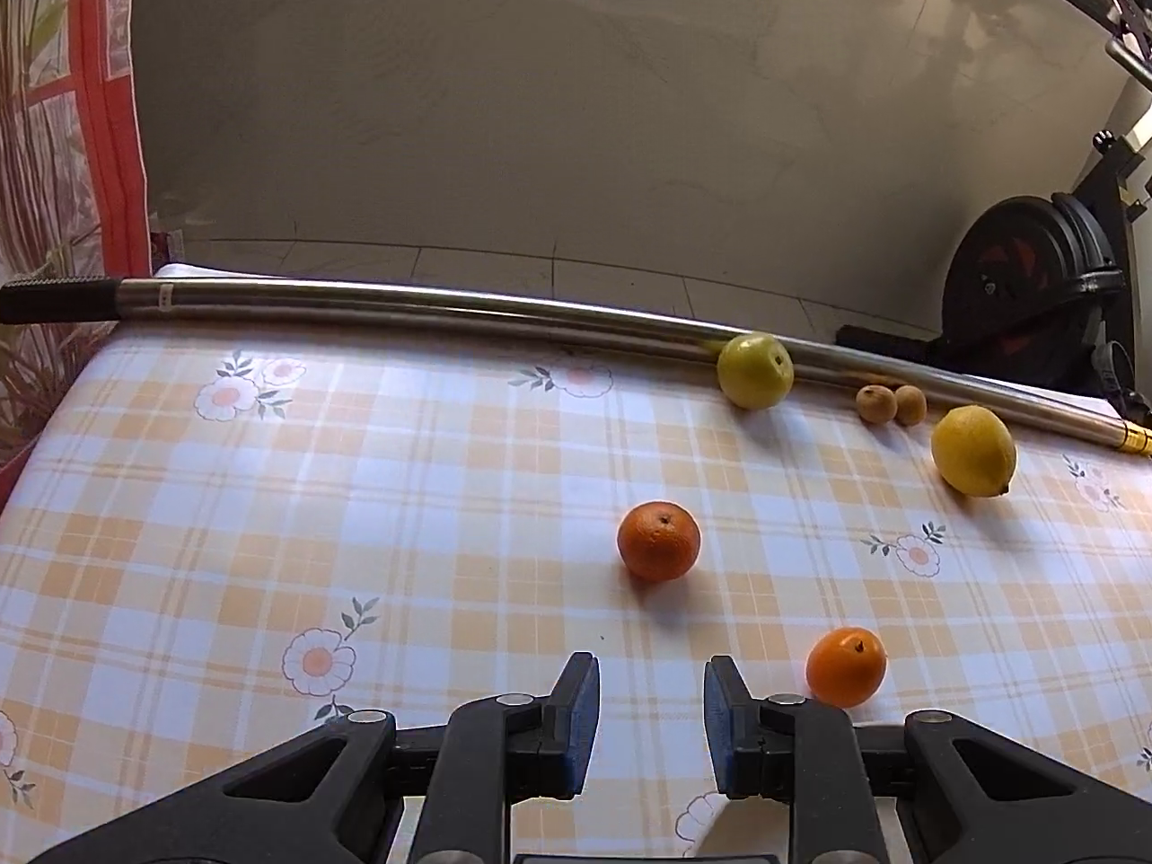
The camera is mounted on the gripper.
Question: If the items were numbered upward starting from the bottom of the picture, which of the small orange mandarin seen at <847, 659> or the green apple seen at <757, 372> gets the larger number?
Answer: the green apple

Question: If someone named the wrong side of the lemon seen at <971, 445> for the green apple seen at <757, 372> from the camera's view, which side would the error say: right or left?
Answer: right

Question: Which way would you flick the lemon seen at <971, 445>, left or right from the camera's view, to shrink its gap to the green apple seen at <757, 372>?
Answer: left

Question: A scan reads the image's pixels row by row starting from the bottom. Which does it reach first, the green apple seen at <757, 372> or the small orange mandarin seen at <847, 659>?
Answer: the small orange mandarin

